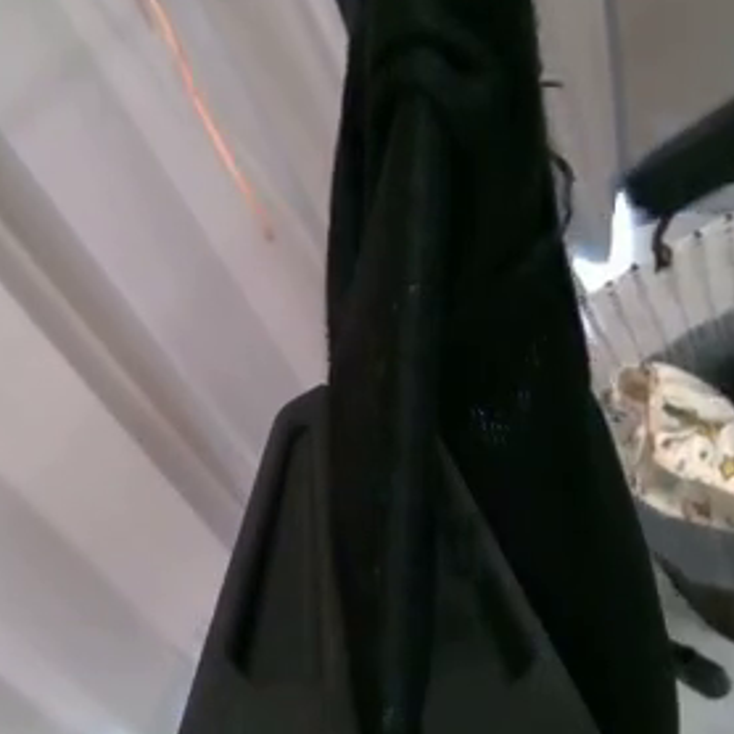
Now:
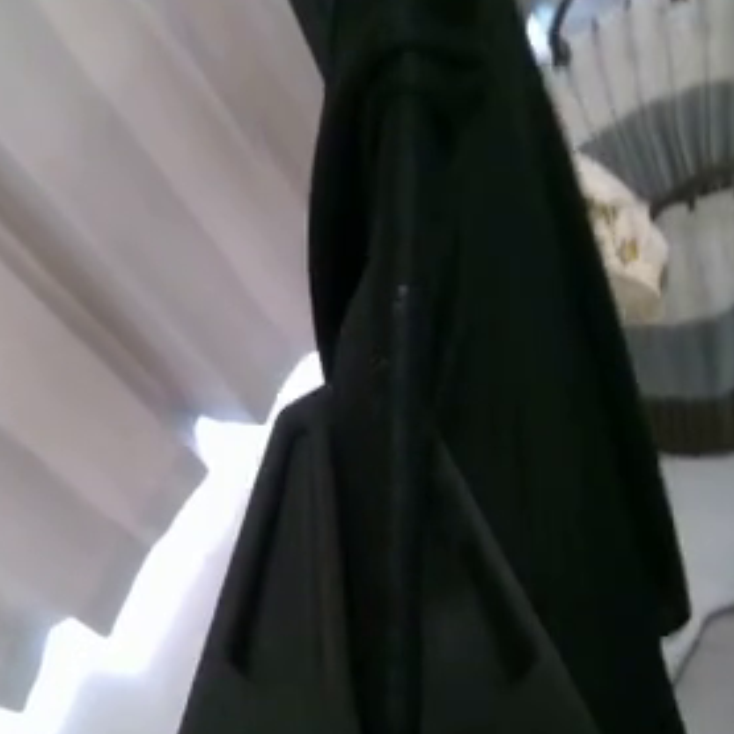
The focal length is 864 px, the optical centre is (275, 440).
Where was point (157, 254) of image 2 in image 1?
[250, 400]
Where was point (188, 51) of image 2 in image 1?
[298, 216]
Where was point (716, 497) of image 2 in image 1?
out of view
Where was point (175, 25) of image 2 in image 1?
[288, 193]
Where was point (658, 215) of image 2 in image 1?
out of view
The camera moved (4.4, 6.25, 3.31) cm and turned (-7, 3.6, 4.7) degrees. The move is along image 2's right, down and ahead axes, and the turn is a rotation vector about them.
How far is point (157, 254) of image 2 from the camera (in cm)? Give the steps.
Match in image 1: (250, 400)
Lens distortion: small
Without the rotation = (250, 400) rotated by (7, -3.6, -4.7) degrees = (187, 297)
Disparity in y = 297 − 254 = 43 px
Pixels from centre = 297 − 440 = -143 px
Depth = (focal length × move down − pixels from centre × move ahead) ÷ disparity = (864 × 6.25 − (-143) × 3.31) ÷ 43 = (5400 − (-473.33)) ÷ 43 = 5873.33 ÷ 43 = 136.6 cm
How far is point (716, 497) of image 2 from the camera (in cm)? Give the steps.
Match in image 1: out of view, so can't triangulate
Depth by eye ≈ 106.8 cm
